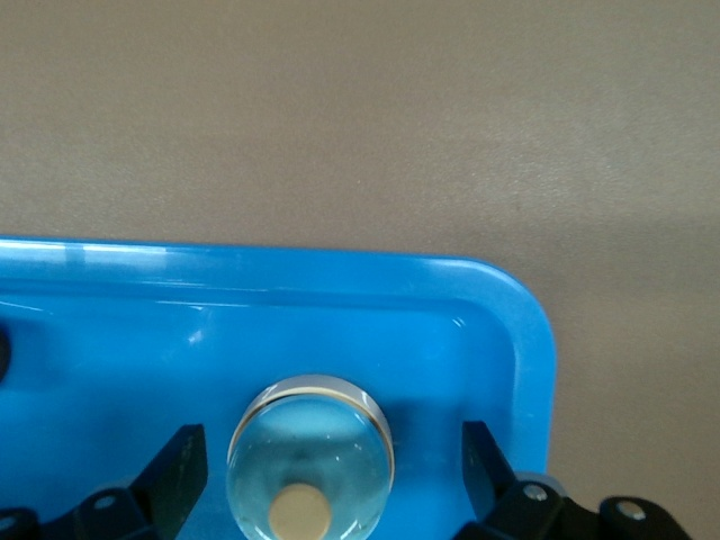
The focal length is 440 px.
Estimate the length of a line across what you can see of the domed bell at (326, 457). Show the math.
Real size ≈ 5.9 cm
Edges: (227, 457), (394, 457)
Apparent size = 394 − 227 = 167 px
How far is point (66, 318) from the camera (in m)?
0.172
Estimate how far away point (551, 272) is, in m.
0.173
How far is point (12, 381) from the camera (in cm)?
17.5
